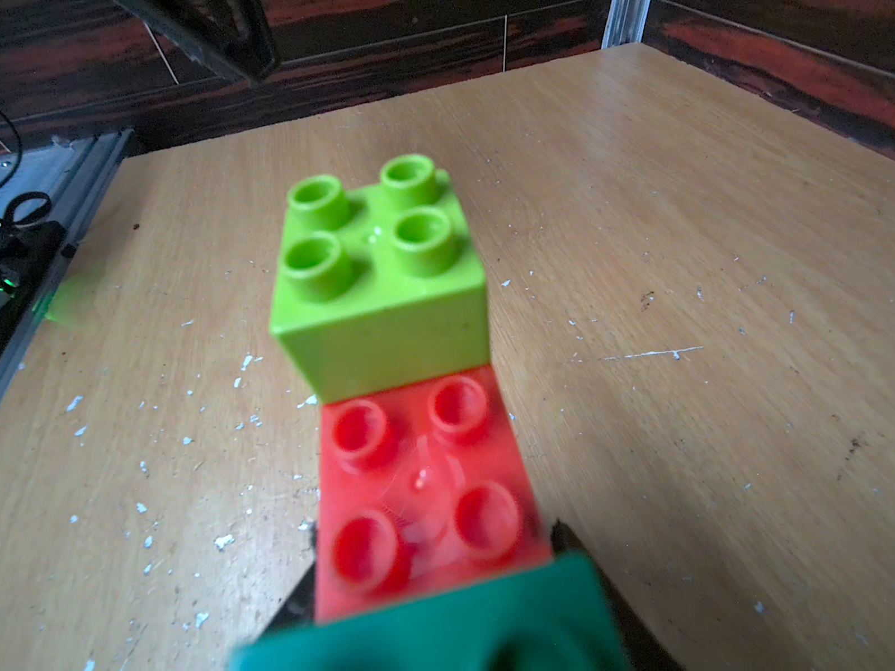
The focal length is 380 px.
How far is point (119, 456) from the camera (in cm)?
21.8
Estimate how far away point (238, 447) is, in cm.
21.3
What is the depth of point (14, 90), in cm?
46.9
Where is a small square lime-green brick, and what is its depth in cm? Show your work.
Location: (381, 285)
Edges: (272, 302), (475, 251)
Size in pixels = √((475 − 272)² + (302 − 251)²) = 209 px
Real size ≈ 3.4 cm
Distance = focal length × real size ÷ size in pixels = 380 × 3.4 ÷ 209 = 6.2 cm
